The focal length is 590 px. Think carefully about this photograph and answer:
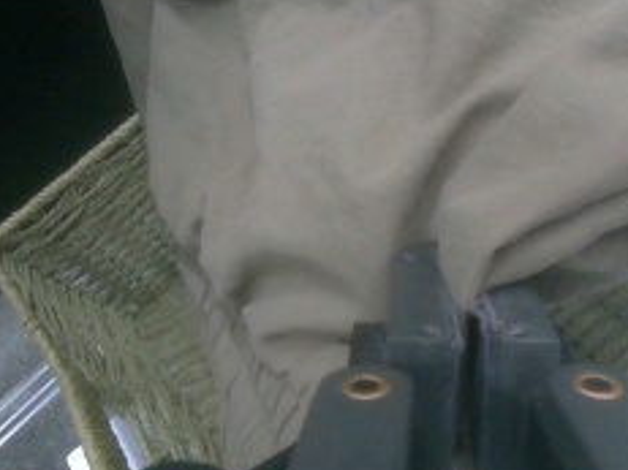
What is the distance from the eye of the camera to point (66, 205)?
32.0cm

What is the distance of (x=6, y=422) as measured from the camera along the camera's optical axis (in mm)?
1277

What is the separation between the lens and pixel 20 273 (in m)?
0.315

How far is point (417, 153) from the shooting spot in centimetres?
10.5

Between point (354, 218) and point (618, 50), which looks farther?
point (354, 218)

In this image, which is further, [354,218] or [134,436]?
[134,436]

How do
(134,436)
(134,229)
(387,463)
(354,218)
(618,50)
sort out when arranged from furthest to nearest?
(134,229) > (134,436) > (354,218) > (618,50) > (387,463)

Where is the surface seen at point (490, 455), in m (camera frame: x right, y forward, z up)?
(0.024, 0.077, -0.030)

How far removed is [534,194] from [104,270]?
12.34 inches

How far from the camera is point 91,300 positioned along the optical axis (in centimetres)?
36.1

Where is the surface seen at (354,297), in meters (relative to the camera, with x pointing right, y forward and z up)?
(0.008, 0.116, -0.012)

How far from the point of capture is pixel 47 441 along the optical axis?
1.218 meters

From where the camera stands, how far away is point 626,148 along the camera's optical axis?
0.081 meters

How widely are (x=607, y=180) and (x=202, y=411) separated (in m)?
0.301

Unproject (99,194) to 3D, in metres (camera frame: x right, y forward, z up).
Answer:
(-0.110, 0.327, 0.021)

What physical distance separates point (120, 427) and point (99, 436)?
3.2cm

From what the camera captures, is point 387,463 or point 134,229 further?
point 134,229

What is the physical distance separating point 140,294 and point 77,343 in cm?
7.5

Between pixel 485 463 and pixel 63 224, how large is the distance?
0.292 metres

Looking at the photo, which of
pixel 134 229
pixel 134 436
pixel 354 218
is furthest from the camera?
pixel 134 229

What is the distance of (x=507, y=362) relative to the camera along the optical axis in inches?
2.94

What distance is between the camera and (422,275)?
93mm
